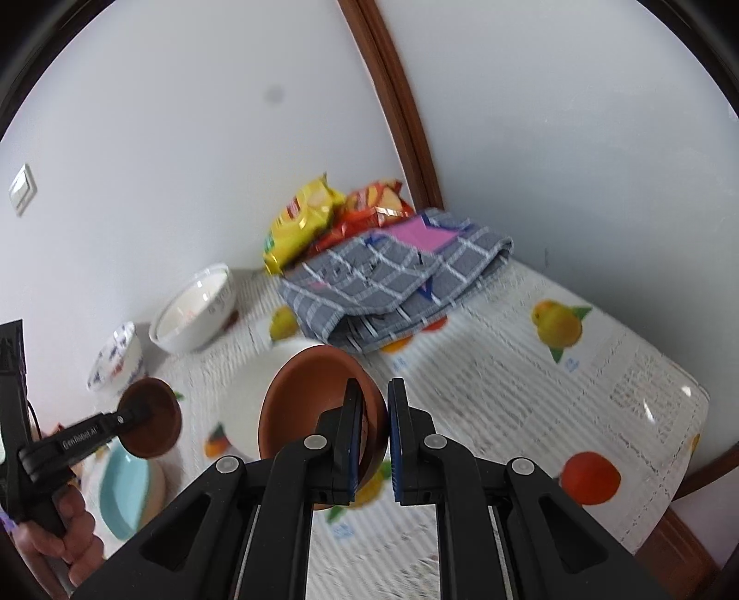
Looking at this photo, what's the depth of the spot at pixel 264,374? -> 26.4 centimetres, roughly.
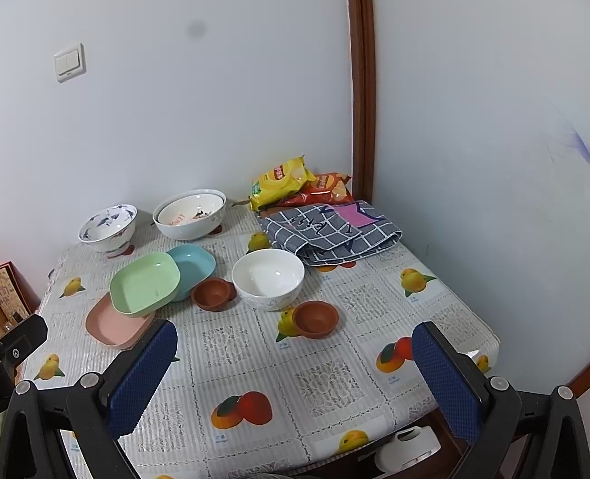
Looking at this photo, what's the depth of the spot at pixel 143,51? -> 49.3 centimetres, roughly.
